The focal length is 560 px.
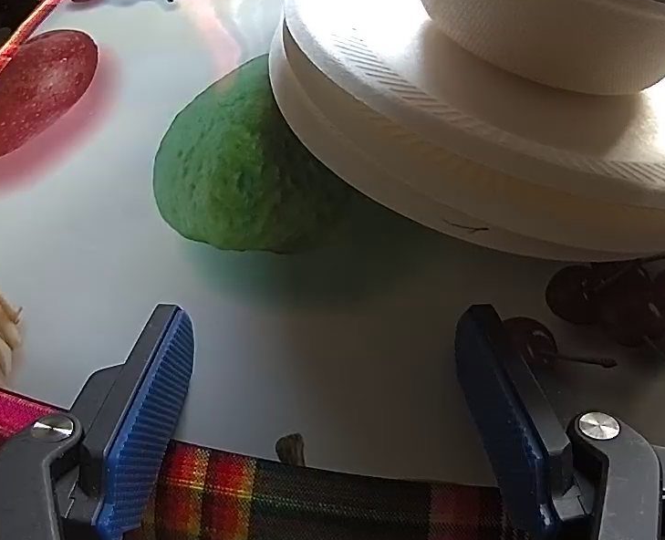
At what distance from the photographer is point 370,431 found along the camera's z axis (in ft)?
0.39

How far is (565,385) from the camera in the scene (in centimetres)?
12.3

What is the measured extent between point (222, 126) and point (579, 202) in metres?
0.11

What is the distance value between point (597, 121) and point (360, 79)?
6.9 centimetres

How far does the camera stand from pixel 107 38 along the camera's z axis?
0.668 ft

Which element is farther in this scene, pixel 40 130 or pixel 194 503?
pixel 40 130

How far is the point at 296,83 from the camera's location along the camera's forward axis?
15.0 centimetres

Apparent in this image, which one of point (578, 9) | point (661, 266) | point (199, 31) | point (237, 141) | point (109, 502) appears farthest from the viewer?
point (199, 31)

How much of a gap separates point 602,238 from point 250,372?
0.280 feet

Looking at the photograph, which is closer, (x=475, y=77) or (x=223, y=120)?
(x=475, y=77)

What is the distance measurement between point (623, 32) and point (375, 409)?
10.8 centimetres

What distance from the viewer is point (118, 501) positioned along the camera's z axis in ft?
0.25

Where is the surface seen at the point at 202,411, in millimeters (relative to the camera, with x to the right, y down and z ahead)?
(-29, 32, 121)

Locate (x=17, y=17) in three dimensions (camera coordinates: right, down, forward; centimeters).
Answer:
(-40.6, -30.7, 58.3)

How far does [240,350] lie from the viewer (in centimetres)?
13.0

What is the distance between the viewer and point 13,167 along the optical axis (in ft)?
0.53

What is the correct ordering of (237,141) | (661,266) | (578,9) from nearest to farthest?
1. (578,9)
2. (661,266)
3. (237,141)

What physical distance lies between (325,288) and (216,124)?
0.07 metres

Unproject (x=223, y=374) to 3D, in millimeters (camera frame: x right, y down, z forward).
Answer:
(-25, 24, 127)

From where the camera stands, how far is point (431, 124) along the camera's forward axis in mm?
127

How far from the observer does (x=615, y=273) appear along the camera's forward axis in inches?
5.49

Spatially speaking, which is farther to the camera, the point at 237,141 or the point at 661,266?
the point at 237,141
